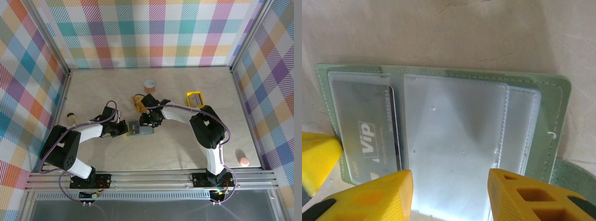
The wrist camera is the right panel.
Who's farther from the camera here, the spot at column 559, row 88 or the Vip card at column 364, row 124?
The Vip card at column 364, row 124
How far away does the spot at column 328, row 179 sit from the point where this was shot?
18.0 cm
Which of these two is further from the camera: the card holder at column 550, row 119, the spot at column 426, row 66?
The spot at column 426, row 66
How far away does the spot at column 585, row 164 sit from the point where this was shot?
8.7 cm
